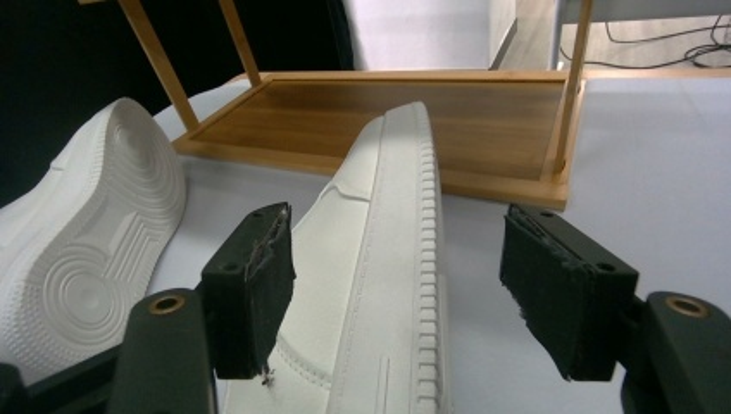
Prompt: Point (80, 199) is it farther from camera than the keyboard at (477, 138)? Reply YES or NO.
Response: I don't see any keyboard in this image.

Prompt: Is point (588, 50) nearer the camera than point (126, 25) is? Reply YES or NO.
Response: NO

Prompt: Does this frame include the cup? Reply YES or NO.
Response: NO

